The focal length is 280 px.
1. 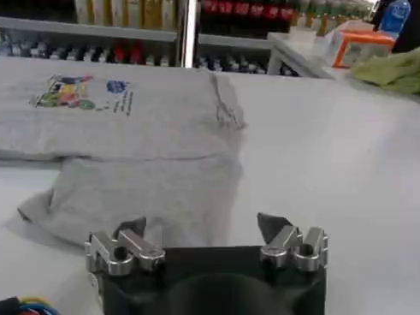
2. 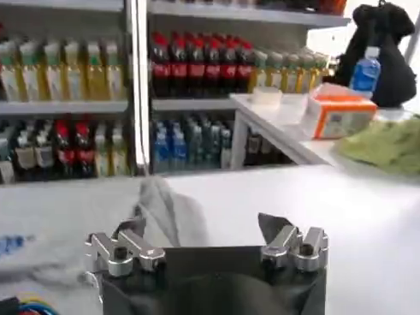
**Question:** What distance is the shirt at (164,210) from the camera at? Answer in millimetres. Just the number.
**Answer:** 379

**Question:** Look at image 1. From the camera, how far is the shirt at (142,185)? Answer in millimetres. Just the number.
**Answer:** 288

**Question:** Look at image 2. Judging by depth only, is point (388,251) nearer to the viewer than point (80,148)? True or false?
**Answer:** true

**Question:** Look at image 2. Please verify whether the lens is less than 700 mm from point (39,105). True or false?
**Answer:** false

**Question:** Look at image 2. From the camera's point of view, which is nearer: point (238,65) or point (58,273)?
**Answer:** point (58,273)

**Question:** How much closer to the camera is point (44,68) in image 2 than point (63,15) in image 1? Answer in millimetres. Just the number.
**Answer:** 179

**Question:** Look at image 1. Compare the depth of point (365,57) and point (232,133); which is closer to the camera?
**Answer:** point (232,133)

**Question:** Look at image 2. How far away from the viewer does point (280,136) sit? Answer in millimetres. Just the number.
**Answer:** 747

